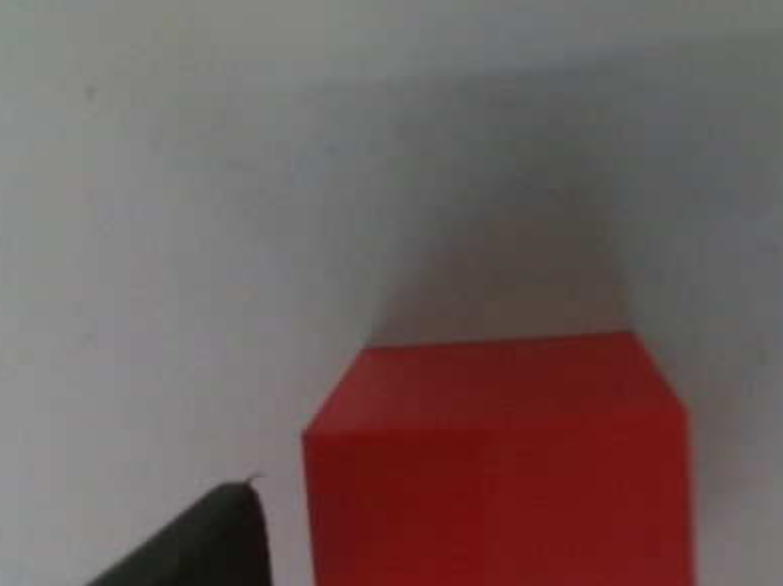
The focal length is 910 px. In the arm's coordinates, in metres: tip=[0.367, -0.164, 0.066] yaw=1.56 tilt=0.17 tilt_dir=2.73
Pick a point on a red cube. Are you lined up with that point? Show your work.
Red cube: pixel (496, 450)
Spot straight below the gripper: (544, 539)
Offset right in the picture ≈ -0.006 m
Offset up in the picture ≈ 0.013 m
Picture right, in the arm's axes = (cos(yaw), sin(yaw)) = (cos(1.56), sin(1.56)) = (0.011, 1.000)
Picture up, in the arm's axes = (-sin(yaw), cos(yaw)) = (-1.000, 0.011)
Move = offset right × picture right + offset up × picture up = -0.006 × (0.011, 1.000) + 0.013 × (-1.000, 0.011) = (-0.013, -0.006) m
New position = tip + move = (0.367, -0.164) + (-0.013, -0.006) = (0.354, -0.170) m
Distance to move = √((-0.013)² + (-0.006)²) = 0.014 m
Lined up (within 0.02 m)? 0.014 < 0.02, so yes
